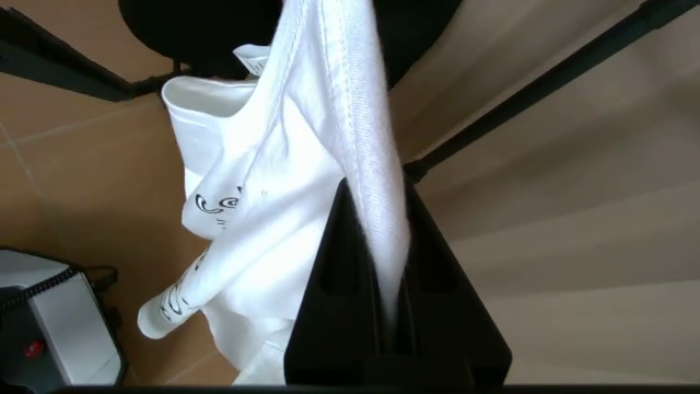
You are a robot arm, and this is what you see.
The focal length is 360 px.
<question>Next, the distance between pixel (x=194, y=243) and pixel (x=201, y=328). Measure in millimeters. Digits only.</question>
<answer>261</answer>
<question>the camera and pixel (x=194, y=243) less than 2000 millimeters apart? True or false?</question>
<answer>True</answer>
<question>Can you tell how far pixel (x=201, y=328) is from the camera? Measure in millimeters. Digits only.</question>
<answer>1065</answer>
